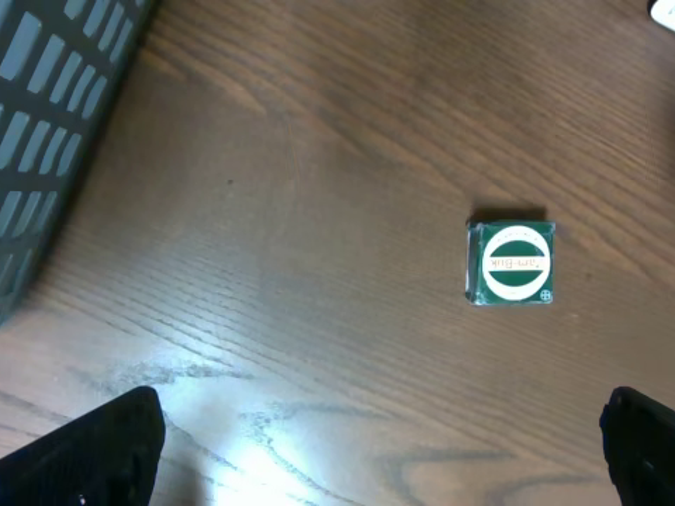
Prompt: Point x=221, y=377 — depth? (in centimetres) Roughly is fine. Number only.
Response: 35

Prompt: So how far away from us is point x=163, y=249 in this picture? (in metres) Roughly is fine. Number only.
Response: 0.34

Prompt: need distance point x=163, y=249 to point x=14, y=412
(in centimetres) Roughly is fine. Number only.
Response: 15

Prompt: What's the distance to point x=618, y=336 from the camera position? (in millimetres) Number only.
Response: 372

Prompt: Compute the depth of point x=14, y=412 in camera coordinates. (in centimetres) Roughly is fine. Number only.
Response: 34

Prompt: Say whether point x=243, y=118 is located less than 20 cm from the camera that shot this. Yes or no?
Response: No

